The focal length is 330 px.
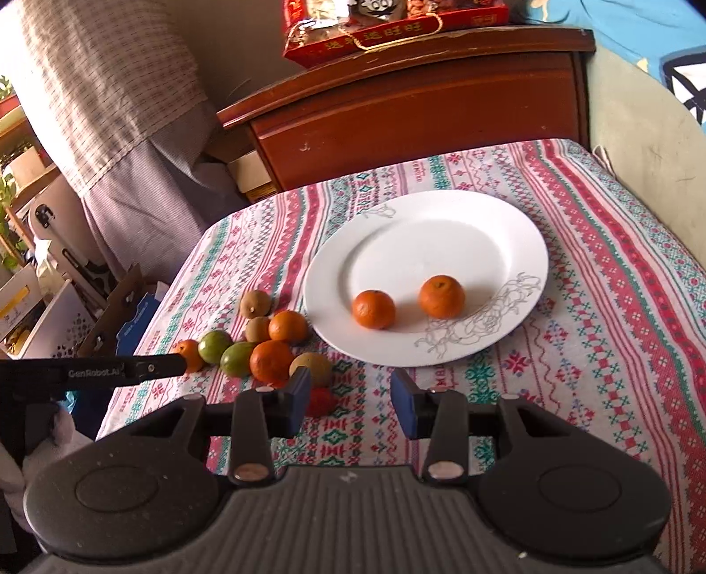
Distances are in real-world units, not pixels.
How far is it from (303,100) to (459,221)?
249 mm

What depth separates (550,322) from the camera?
19.5 centimetres

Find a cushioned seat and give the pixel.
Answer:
[640, 145]

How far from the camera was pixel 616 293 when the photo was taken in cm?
18.7

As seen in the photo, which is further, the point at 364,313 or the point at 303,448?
the point at 364,313

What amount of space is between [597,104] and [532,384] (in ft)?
1.20

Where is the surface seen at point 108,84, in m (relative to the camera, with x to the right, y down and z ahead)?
(-0.448, -0.380, 0.396)

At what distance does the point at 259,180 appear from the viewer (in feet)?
1.98

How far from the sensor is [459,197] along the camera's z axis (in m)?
0.31

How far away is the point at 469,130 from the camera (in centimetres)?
36.7

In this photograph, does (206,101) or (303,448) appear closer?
(303,448)

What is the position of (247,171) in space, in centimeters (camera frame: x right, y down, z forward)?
(-20.5, -22.7, 59.5)

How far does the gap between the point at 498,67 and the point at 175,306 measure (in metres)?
0.49

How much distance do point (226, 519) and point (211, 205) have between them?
0.66m

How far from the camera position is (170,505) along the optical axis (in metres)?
0.04

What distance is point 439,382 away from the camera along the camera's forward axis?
195 millimetres

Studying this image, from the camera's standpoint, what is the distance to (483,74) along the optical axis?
310mm

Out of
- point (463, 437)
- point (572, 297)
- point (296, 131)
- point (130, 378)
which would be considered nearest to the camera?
point (463, 437)

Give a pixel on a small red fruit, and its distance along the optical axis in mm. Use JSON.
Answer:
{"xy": [321, 400], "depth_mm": 205}

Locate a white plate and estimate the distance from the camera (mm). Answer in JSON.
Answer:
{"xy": [441, 230], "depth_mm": 302}
